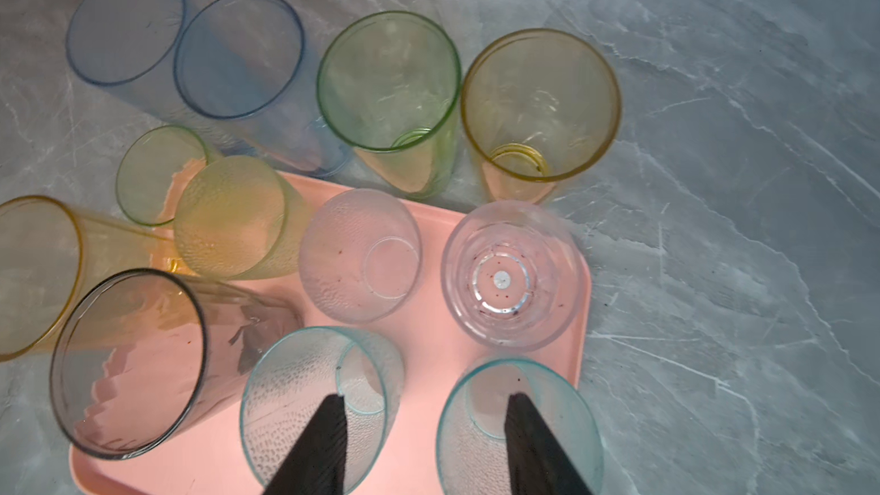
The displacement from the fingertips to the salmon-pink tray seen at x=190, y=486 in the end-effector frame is 19.4 cm left, 23.7 cm down and 11.1 cm forward.
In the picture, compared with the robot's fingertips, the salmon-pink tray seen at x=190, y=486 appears lower.
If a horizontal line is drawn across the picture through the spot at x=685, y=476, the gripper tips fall above it.
